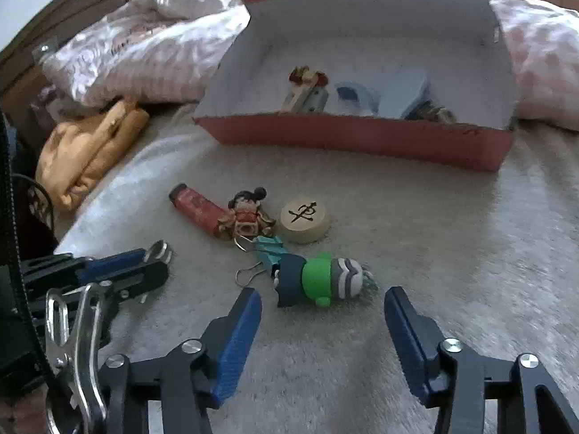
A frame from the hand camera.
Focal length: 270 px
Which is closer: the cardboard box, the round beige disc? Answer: The round beige disc.
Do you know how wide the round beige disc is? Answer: 3.1 cm.
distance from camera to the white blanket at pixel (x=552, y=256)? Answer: 12.7 cm.
